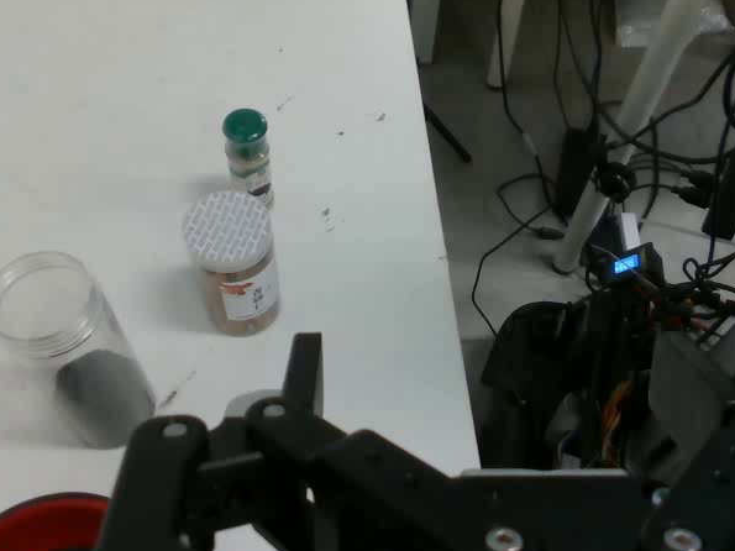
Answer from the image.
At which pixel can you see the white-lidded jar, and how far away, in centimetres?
column 231, row 263, 53 centimetres
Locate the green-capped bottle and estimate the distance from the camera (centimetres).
column 245, row 155, 62 centimetres
